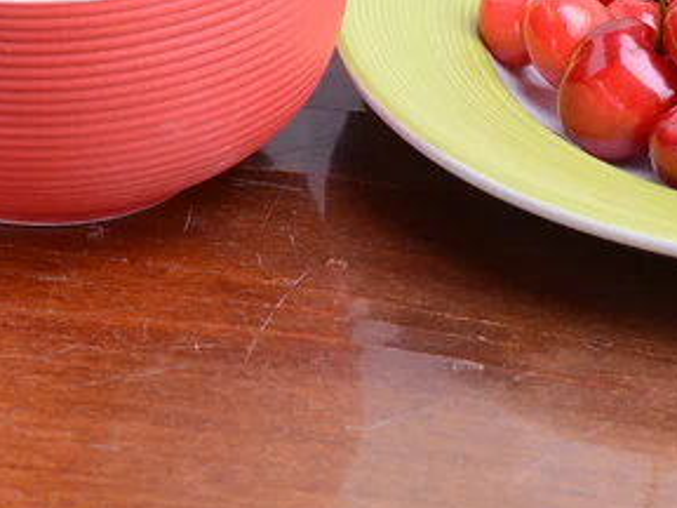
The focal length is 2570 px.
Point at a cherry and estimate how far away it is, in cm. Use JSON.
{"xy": [617, 90], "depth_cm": 44.1}
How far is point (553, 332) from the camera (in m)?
0.421
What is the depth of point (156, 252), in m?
0.437
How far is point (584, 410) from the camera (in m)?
0.406
